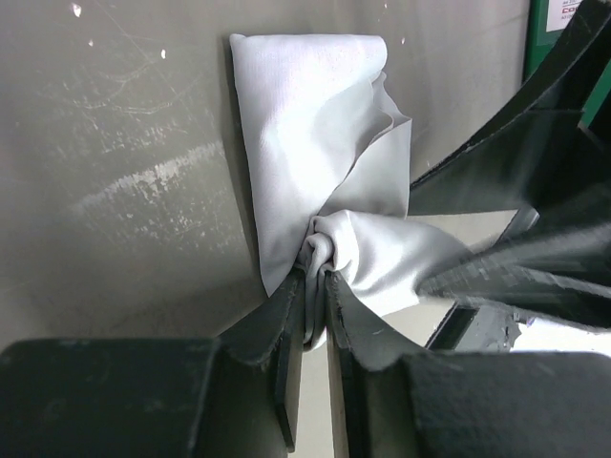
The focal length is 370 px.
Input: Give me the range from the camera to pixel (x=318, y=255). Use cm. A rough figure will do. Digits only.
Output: 14
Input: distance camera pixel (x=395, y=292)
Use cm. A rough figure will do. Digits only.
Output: 16
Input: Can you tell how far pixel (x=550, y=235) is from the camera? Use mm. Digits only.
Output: 130
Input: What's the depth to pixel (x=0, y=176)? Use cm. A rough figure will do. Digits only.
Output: 8
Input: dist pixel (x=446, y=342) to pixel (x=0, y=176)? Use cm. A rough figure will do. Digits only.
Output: 30
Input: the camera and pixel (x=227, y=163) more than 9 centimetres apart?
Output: Yep
